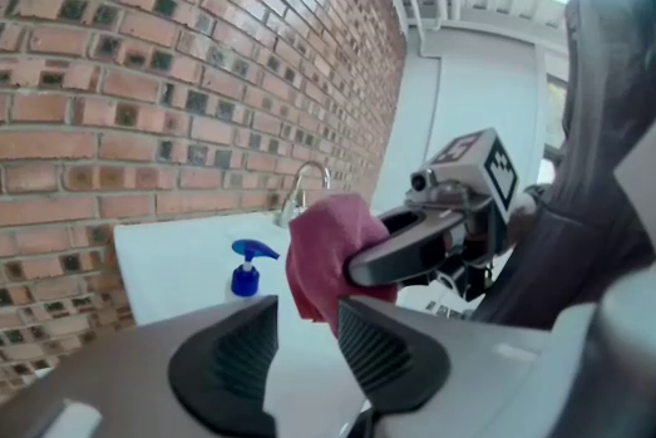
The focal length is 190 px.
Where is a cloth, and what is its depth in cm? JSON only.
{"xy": [326, 256], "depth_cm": 13.7}
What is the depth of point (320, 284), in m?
0.135
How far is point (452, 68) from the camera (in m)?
1.294
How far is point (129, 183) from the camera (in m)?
0.312
